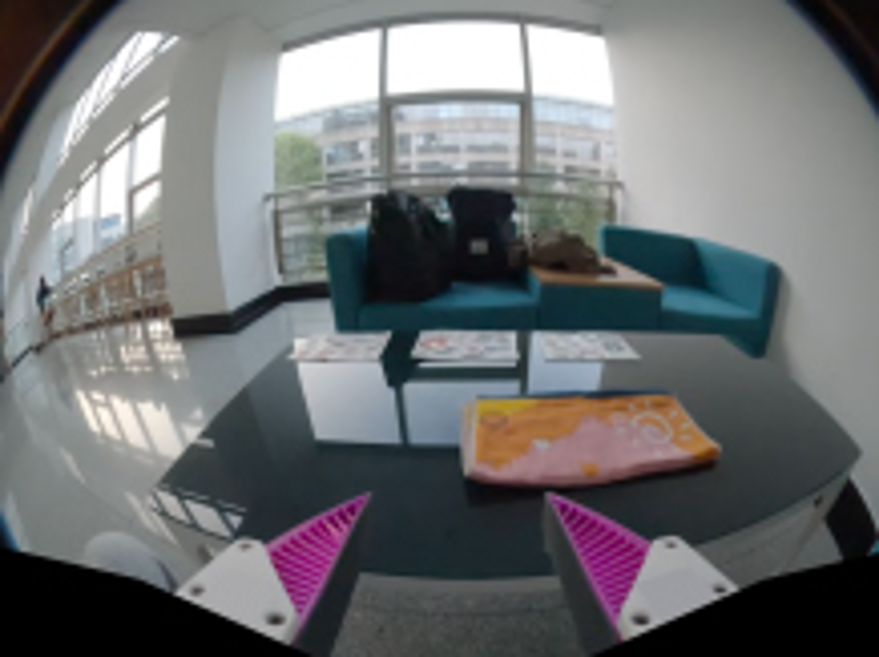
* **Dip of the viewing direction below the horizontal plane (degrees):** 20
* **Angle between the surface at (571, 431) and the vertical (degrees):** 89
